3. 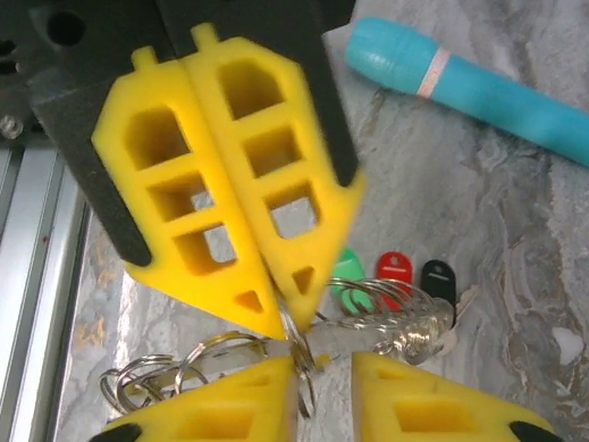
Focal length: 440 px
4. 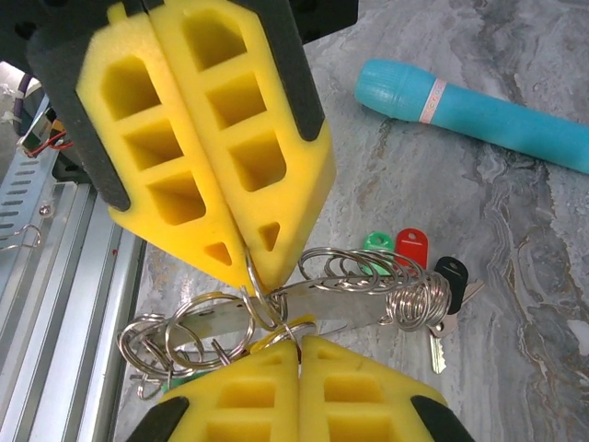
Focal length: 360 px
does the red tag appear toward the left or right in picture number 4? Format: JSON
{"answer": "right"}
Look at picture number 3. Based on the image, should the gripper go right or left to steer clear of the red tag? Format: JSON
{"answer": "left"}
